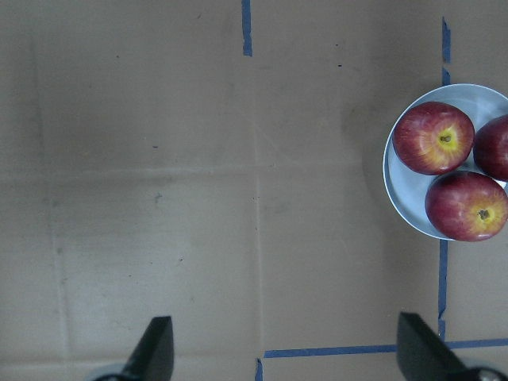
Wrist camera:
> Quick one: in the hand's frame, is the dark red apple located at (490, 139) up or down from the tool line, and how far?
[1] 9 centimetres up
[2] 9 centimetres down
1
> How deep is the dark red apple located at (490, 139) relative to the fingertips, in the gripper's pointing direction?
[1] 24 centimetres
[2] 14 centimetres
1
